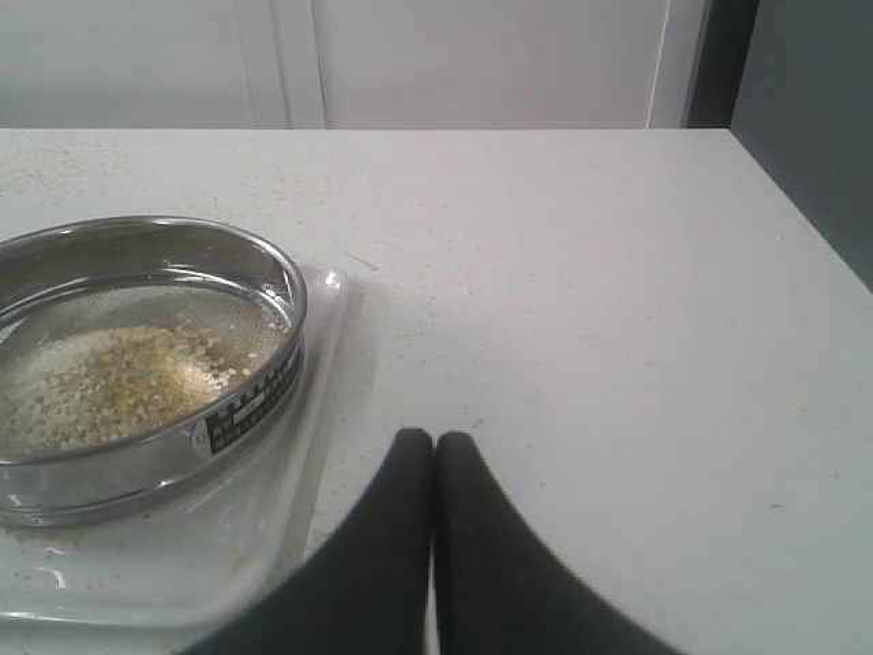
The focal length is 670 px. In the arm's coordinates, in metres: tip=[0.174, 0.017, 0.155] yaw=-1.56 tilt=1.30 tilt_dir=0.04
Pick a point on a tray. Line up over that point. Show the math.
Tray: at (205, 560)
Going straight down, the gripper lands: below the image
Offset right in the image: about -0.114 m
Offset up in the image: about 0.100 m
Image right, in the arm's axes = (cos(yaw), sin(yaw)) = (cos(-1.56), sin(-1.56)) = (0.011, -1.000)
Image up, in the arm's axes = (-sin(yaw), cos(yaw)) = (1.000, 0.011)
Move = offset right * image right + offset up * image up = -0.114 * (0.011, -1.000) + 0.100 * (1.000, 0.011) = (0.099, 0.115) m
Goal = tip + move = (0.174, 0.017) + (0.099, 0.115) = (0.273, 0.132) m
Distance to move = sqrt(0.099^2 + 0.115^2) = 0.152 m
Lined up already (within 0.02 m)? 0.152 >= 0.02, so no
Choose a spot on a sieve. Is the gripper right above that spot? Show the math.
Sieve: at (259, 395)
Going straight down, the gripper lands: below the image
Offset right in the image: about -0.096 m
Offset up in the image: about 0.169 m
Image right, in the arm's axes = (cos(yaw), sin(yaw)) = (cos(-1.56), sin(-1.56)) = (0.011, -1.000)
Image up, in the arm's axes = (-sin(yaw), cos(yaw)) = (1.000, 0.011)
Move = offset right * image right + offset up * image up = -0.096 * (0.011, -1.000) + 0.169 * (1.000, 0.011) = (0.168, 0.098) m
Goal = tip + move = (0.174, 0.017) + (0.168, 0.098) = (0.342, 0.115) m
Distance to move = sqrt(0.168^2 + 0.098^2) = 0.194 m
Lined up (within 0.02 m)? 0.194 >= 0.02, so no
